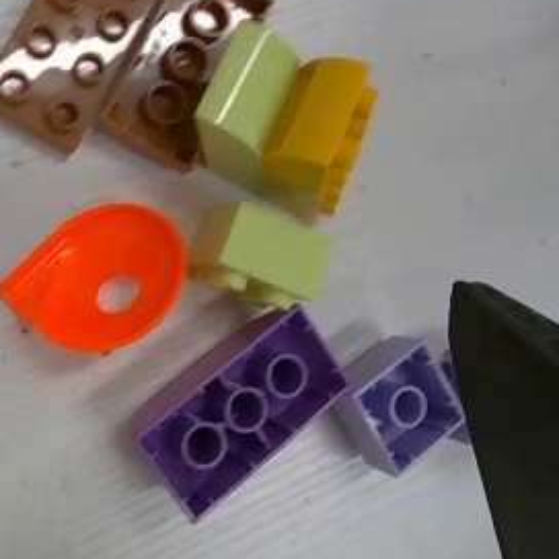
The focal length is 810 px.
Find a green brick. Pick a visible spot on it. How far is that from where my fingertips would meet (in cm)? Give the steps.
Where the fingertips would meet: pixel (204, 300), depth ~ 14.9 cm
Green brick: pixel (251, 251), depth ~ 22.9 cm
Ahead = object depth - fingertip depth = 22.9 - 14.9 = 8.0 cm
Right of the fingertips ~ 1.0 cm
Down from the fingertips ~ -0.5 cm
Straight-line distance = sqrt(ahead**2 + right**2 + down**2) = sqrt(8.0**2 + 1.0**2 + (-0.5)**2) = 8.1 cm
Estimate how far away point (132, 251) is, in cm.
23.8
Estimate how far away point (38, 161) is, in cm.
24.0
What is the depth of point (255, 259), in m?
0.23
